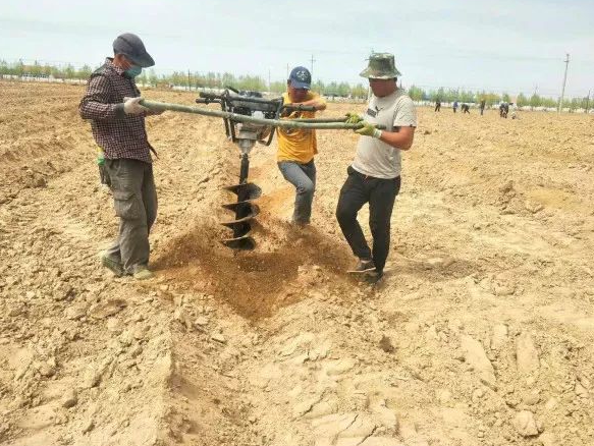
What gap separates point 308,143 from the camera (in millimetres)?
4822

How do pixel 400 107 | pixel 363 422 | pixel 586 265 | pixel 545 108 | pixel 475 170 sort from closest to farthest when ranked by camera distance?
pixel 363 422 → pixel 400 107 → pixel 586 265 → pixel 475 170 → pixel 545 108

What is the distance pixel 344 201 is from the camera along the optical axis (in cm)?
420

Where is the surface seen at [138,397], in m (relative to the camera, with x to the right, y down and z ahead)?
(-0.81, 0.89, 2.59)

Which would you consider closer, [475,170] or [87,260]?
[87,260]

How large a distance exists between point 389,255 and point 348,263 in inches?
26.7

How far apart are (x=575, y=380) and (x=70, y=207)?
544 cm

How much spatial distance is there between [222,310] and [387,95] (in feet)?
6.88

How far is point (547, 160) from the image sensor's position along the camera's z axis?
32.8 feet

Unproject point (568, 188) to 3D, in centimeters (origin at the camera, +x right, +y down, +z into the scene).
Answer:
(401, -51, 736)

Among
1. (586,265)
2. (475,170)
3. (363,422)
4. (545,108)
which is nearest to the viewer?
(363,422)

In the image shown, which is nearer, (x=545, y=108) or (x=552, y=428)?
(x=552, y=428)

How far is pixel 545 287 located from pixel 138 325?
334 centimetres

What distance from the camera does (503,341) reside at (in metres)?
3.43

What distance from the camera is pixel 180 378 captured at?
2748mm

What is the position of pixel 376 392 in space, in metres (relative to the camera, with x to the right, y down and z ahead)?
(0.45, 0.95, 2.82)

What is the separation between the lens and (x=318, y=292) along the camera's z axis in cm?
396

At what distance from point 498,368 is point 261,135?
2.42 m

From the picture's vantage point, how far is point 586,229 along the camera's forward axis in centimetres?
602

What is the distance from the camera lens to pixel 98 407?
8.52ft

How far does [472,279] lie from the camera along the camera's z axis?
4.45 meters

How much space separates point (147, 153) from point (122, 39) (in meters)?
0.85

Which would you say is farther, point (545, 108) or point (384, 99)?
point (545, 108)
